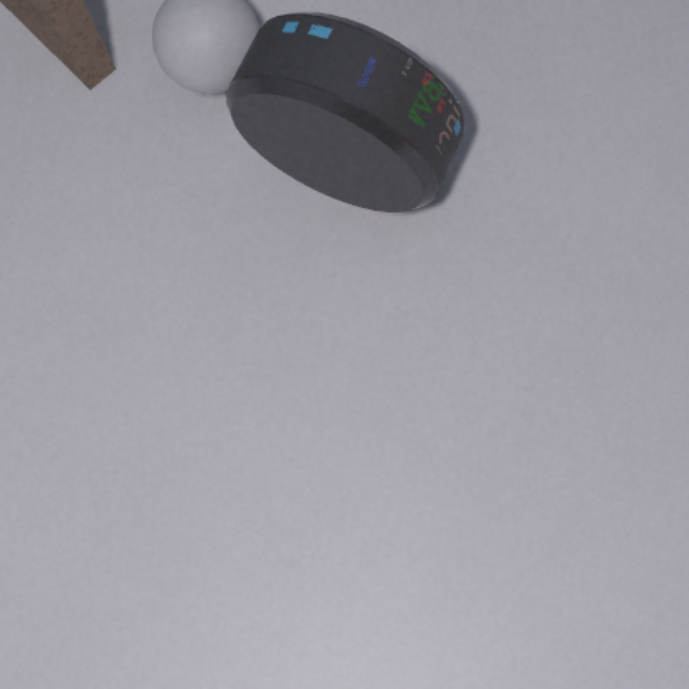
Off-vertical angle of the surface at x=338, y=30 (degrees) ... 85
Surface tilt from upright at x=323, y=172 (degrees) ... 0
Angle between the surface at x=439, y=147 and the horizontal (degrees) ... 70
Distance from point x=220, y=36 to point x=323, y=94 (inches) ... 3.2
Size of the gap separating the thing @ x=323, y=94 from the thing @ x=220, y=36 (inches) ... 0.4
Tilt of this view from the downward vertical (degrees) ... 17
